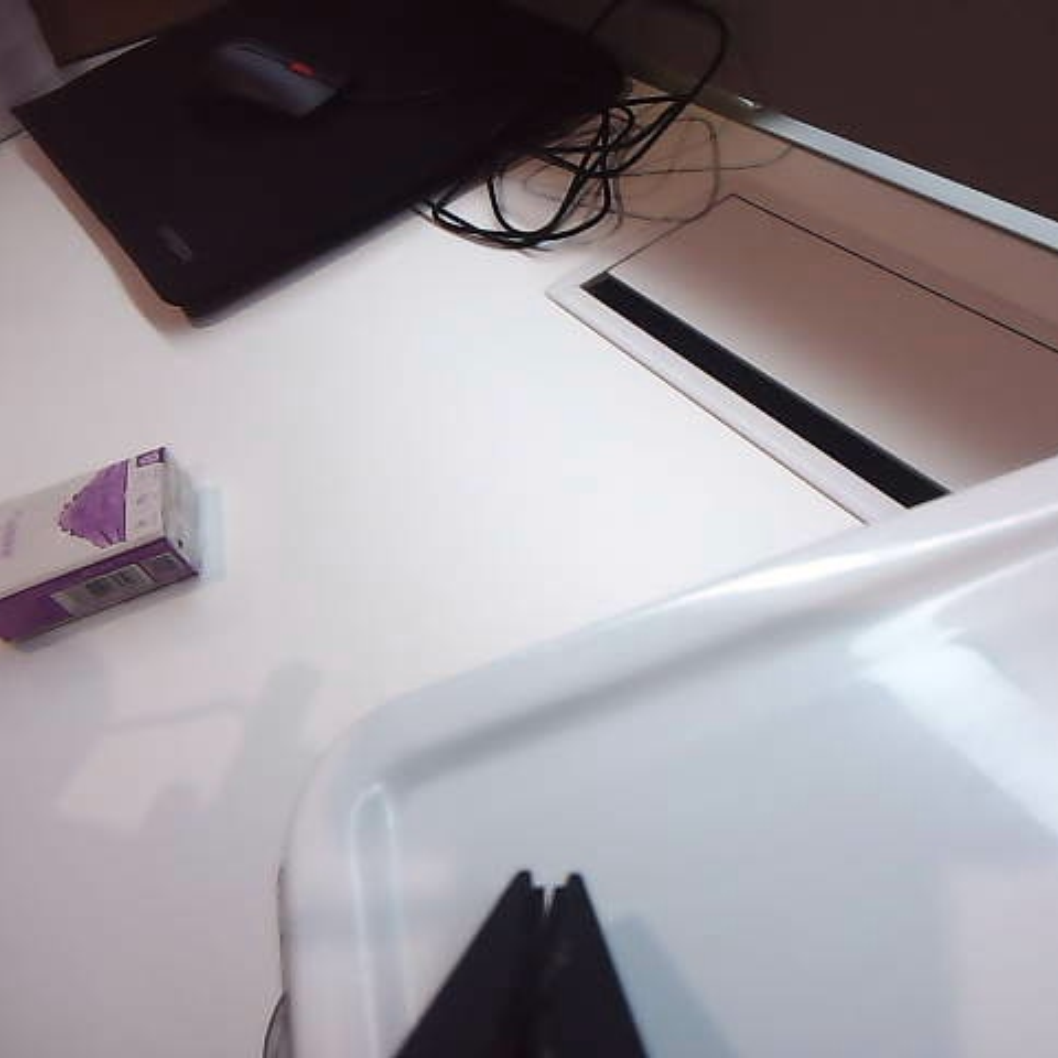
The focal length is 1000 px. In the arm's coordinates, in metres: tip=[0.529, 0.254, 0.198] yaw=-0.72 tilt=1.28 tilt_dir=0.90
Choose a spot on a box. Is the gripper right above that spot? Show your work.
Box: at (84, 547)
Where the gripper would land: below the picture
Error right in the picture: about -0.216 m
Error up in the picture: about 0.188 m
Picture right, in the arm's axes = (cos(yaw), sin(yaw)) = (cos(-0.72), sin(-0.72)) = (0.752, -0.659)
Picture up, in the arm's axes = (-sin(yaw), cos(yaw)) = (0.659, 0.752)
Move = error right * picture right + error up * picture up = -0.216 * (0.752, -0.659) + 0.188 * (0.659, 0.752) = (-0.039, 0.284) m
New position = tip + move = (0.529, 0.254) + (-0.039, 0.284) = (0.490, 0.538) m
Length of the move = sqrt((-0.039)^2 + 0.284^2) = 0.287 m
Lined up (within 0.02 m)? 0.287 >= 0.02, so no
